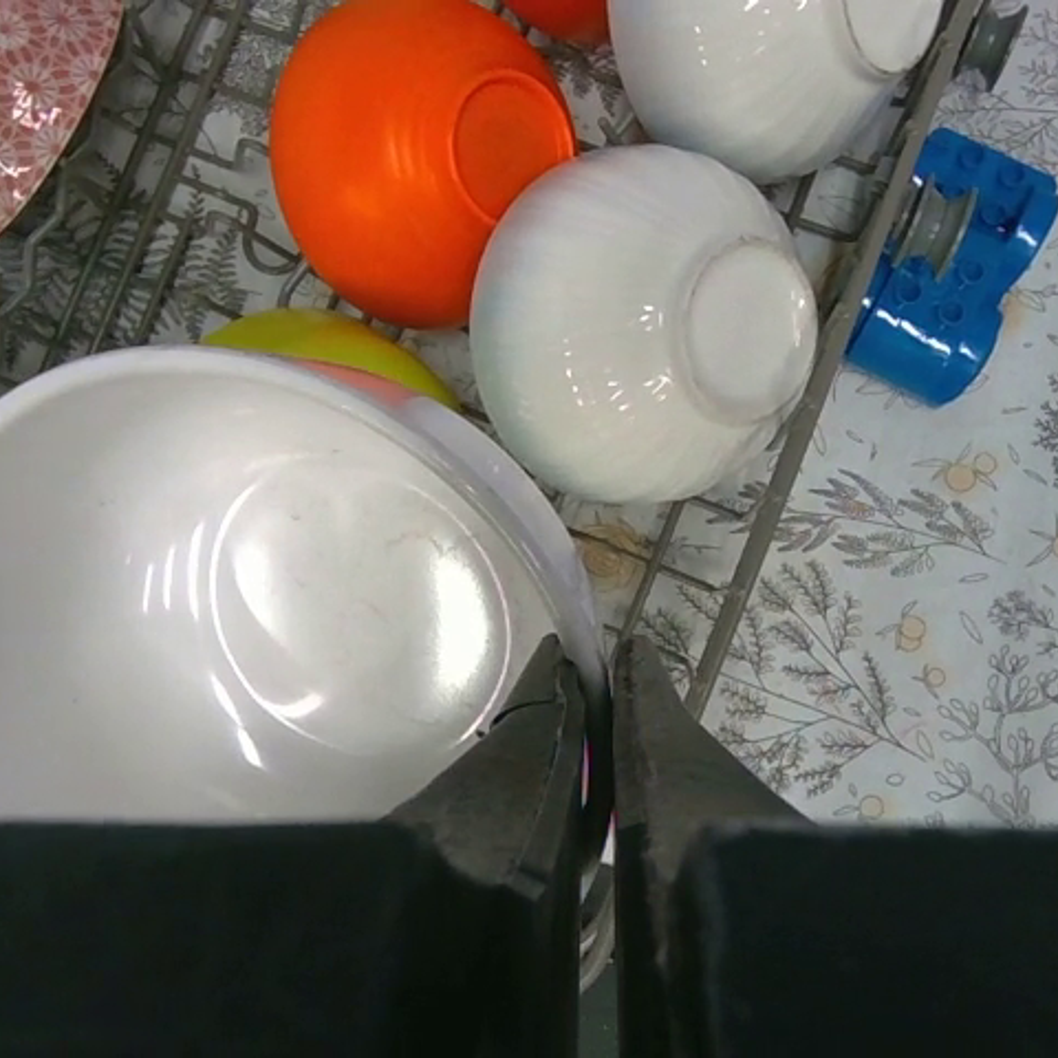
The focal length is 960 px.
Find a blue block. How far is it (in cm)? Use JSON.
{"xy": [931, 320], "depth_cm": 33.1}
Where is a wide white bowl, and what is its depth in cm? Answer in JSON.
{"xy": [230, 605], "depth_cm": 17.8}
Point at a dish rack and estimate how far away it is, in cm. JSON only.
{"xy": [146, 252], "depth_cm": 39.0}
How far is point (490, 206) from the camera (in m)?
0.295
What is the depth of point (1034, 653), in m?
0.359
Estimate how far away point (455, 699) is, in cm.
17.6
